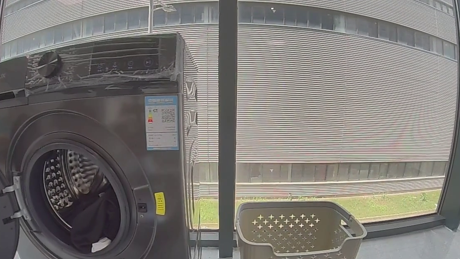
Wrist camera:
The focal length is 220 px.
To grasp the sticker near column 161, row 126, what opening width is needed? Use a full sentence. -> Side to side, the width of the sticker near column 161, row 126 is about 2.7 inches.
Okay, the round knob near column 51, row 62 versus the washing machine near column 70, row 195: which one's closer to the camera? Use a full sentence. -> Between the round knob near column 51, row 62 and the washing machine near column 70, row 195, the one more in the foreground is the round knob.
Estimate the actual length of the sticker near column 161, row 126. Use a full sentence. -> In real life, the sticker near column 161, row 126 is about 4.3 inches long.
